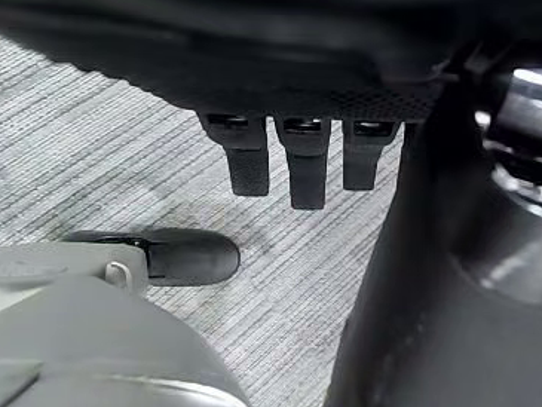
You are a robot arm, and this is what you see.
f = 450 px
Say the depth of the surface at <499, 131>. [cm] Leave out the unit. 6.3
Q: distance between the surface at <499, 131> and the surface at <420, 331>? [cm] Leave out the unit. 3.3
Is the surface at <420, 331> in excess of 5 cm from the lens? Yep
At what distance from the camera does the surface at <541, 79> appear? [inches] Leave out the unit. 2.3
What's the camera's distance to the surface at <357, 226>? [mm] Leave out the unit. 694
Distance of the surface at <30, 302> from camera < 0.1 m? Nope
